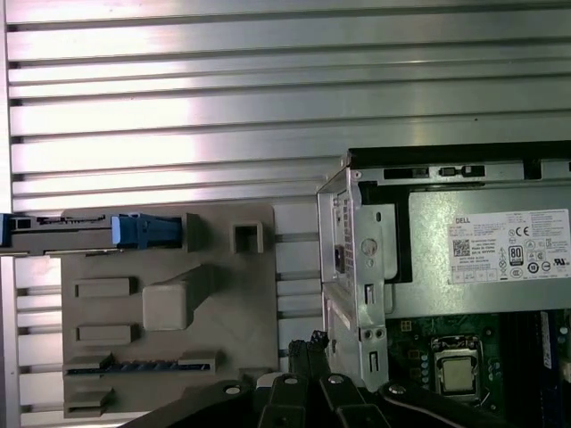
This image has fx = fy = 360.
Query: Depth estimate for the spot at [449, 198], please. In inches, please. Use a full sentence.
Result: The spot at [449, 198] appears at a camera distance of 8.4 in.
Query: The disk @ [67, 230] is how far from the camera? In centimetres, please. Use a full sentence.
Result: The disk @ [67, 230] is at a depth of 21.3 cm.
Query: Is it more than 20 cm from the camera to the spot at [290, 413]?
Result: no
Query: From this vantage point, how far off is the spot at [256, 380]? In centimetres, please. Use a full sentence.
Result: The camera is separated from the spot at [256, 380] by 35.6 cm.
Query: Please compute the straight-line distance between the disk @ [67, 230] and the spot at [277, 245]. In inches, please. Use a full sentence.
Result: The distance of the disk @ [67, 230] from the spot at [277, 245] is about 7.9 in.
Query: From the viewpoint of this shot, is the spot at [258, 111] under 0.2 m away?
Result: no
